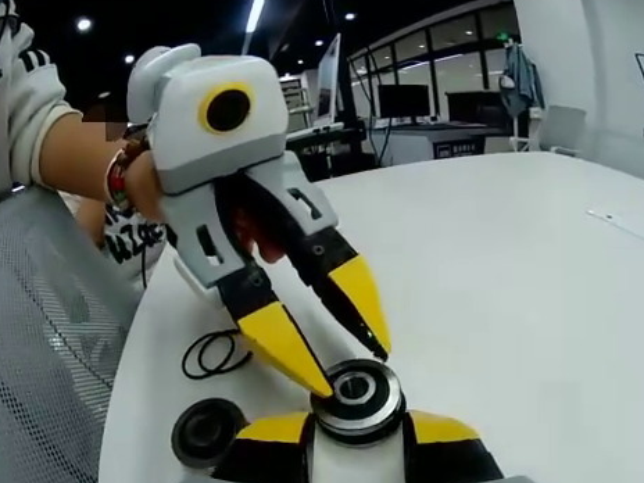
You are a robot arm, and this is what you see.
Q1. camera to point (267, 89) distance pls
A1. 5.2 in, roughly.

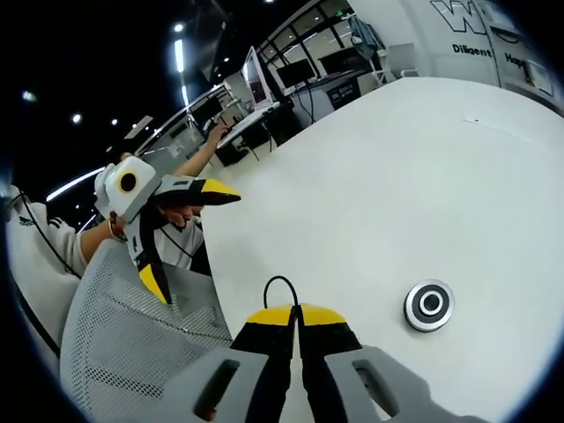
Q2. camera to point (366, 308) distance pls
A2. 5.5 in, roughly.

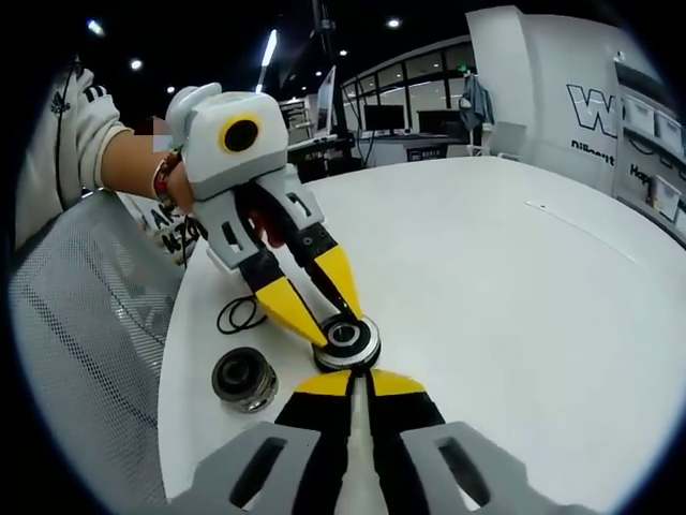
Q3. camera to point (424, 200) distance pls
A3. 14.2 in, roughly.

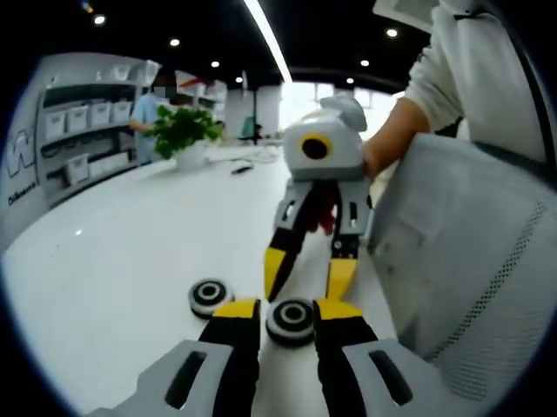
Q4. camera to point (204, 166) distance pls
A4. 30.3 in, roughly.

